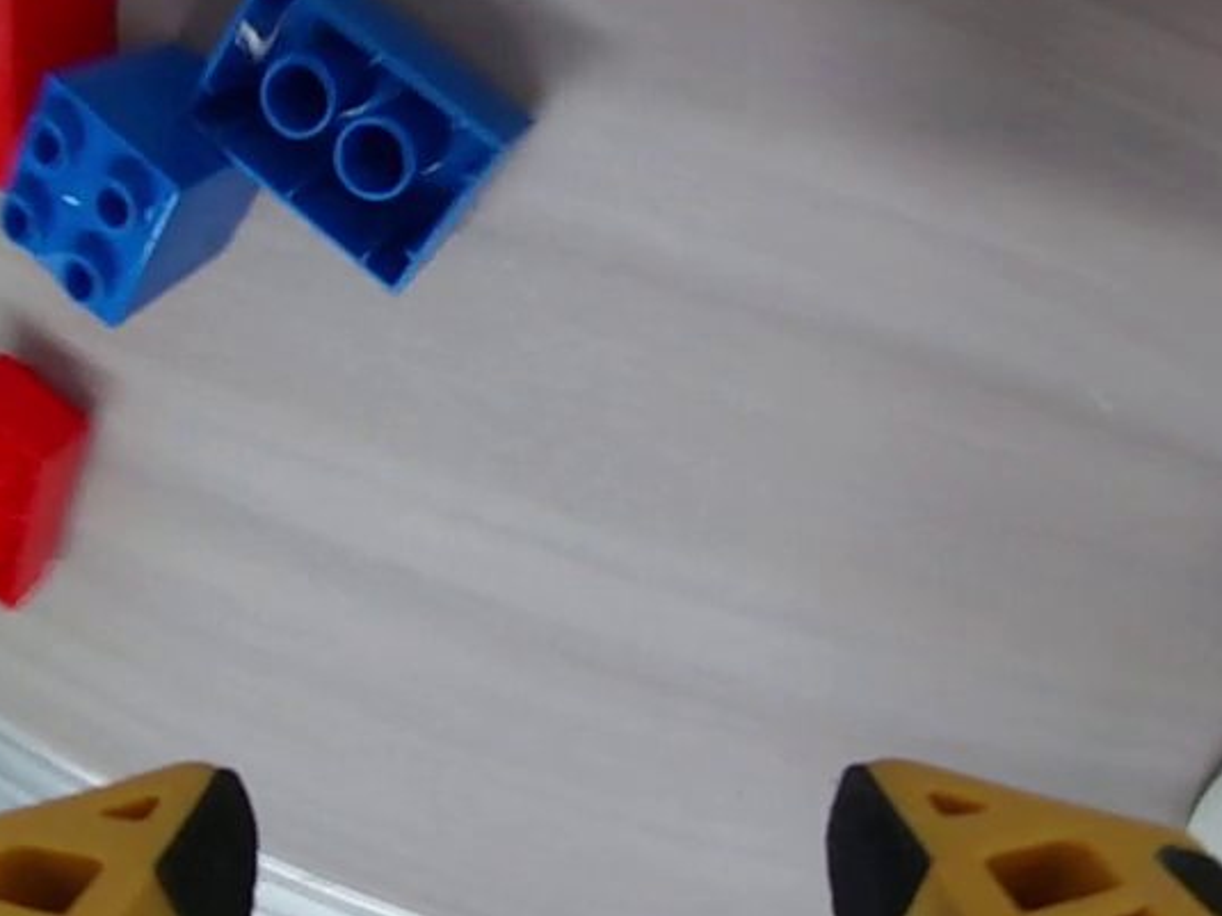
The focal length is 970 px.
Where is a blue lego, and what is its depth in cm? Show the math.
Pixel: (332, 99)
Edge pixels: (281, 197), (414, 29)
Size in the image = sqrt((414 - 281)**2 + (197 - 29)**2) = 214 px
True size ~ 3.4 cm
Distance from the camera = focal length * true size / size in the image = 970 * 3.4 / 214 = 15.4 cm
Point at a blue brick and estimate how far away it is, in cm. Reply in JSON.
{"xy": [122, 199], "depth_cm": 14.0}
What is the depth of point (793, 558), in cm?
18.1
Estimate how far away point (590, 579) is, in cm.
19.4
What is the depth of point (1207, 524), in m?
0.158
